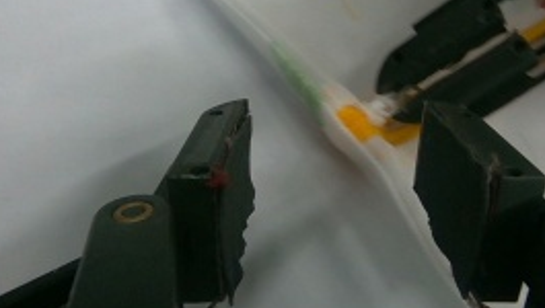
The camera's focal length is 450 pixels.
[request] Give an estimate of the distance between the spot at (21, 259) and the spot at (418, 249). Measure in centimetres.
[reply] approx. 11.2 cm
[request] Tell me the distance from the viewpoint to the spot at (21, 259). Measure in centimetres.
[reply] approx. 12.0 cm
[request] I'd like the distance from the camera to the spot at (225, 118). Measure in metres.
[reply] approx. 0.095 m
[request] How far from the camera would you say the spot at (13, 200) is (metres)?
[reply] approx. 0.124 m
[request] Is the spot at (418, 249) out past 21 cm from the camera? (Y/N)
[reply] N
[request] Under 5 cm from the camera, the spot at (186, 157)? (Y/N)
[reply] N
